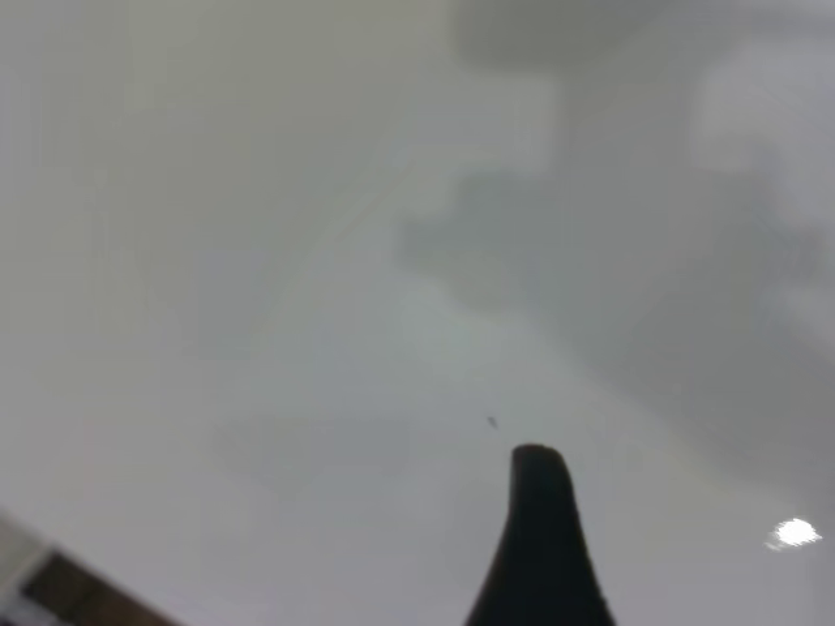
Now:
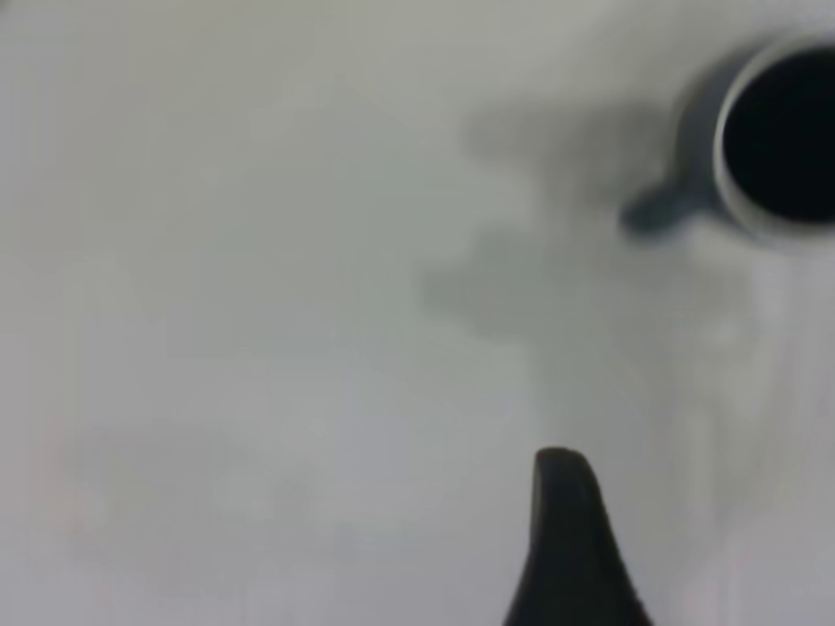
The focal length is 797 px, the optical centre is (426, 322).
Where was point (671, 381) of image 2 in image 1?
out of view
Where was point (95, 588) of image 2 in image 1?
[279, 449]
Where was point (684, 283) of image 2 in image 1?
out of view
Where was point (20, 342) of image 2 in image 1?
[59, 168]
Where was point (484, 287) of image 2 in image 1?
out of view
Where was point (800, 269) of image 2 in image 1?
out of view
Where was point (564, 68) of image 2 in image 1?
out of view
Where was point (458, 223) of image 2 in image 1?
out of view
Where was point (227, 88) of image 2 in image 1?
out of view
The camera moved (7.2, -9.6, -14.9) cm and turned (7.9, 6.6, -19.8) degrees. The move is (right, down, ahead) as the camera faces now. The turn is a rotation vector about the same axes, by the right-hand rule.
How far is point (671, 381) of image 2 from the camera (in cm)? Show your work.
In image 1: out of view, so can't triangulate
Depth ≈ 43.1 cm
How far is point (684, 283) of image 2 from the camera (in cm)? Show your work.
In image 1: out of view, so can't triangulate
Depth ≈ 41.9 cm
